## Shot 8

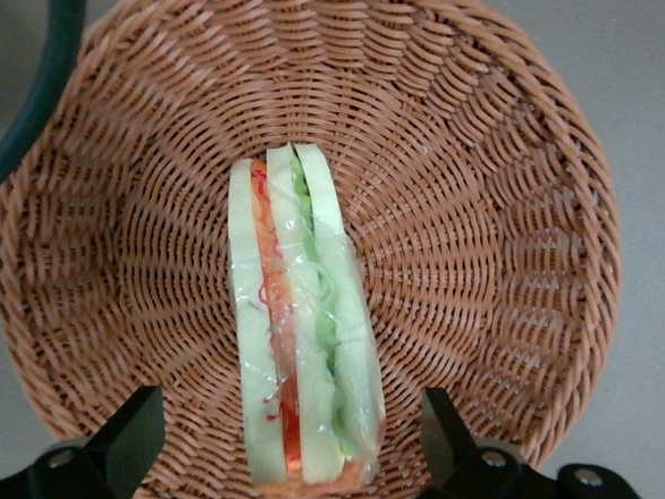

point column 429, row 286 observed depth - 0.241m
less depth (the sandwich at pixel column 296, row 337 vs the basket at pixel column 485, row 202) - The sandwich
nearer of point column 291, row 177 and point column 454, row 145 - Point column 291, row 177
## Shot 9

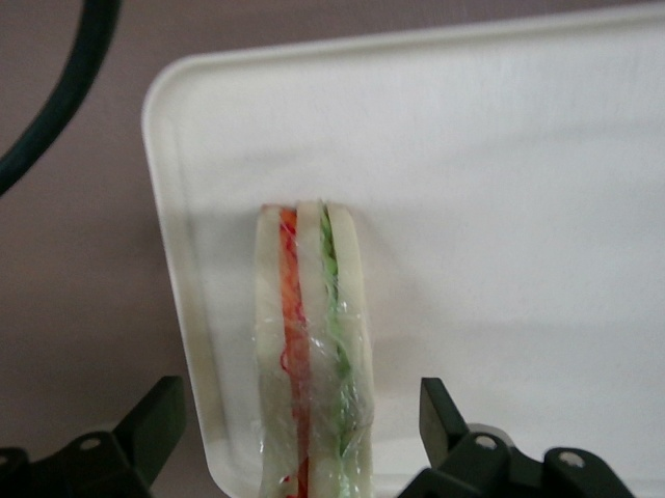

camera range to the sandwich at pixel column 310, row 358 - 0.165m
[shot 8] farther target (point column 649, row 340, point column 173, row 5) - Point column 649, row 340
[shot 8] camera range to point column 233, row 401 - 0.258m
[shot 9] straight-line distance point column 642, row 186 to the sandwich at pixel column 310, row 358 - 0.177m
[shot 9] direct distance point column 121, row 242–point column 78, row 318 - 0.062m
